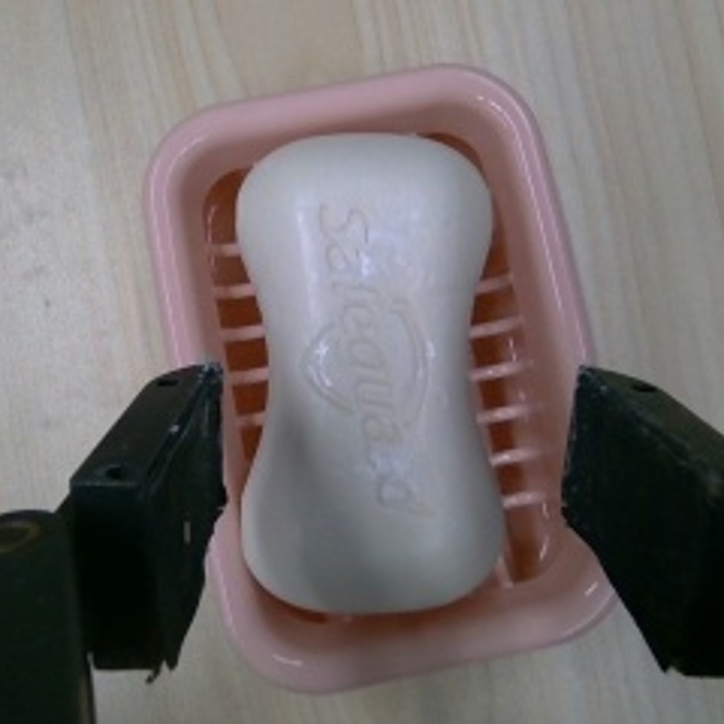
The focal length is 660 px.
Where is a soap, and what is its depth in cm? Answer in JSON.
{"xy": [372, 369], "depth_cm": 11.9}
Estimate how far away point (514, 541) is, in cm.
14.8
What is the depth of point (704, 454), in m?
0.071
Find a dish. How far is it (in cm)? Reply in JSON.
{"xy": [185, 251], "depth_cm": 13.5}
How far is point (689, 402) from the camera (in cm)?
16.8
